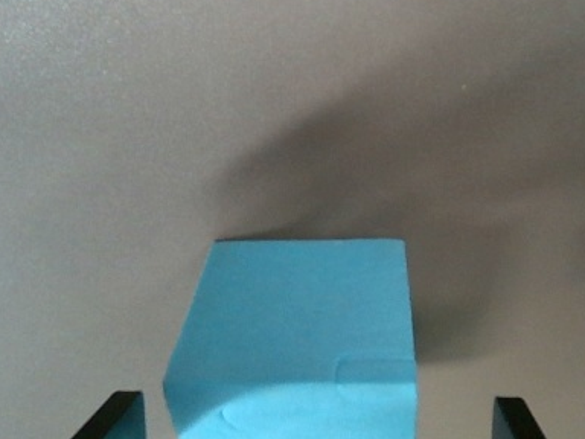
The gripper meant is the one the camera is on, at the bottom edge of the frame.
Operator: my fingertips and the light blue matte foam cube: how far apart?
Options: 3.4 cm | 23.5 cm | 6.4 cm | 12.3 cm
Robot: 3.4 cm
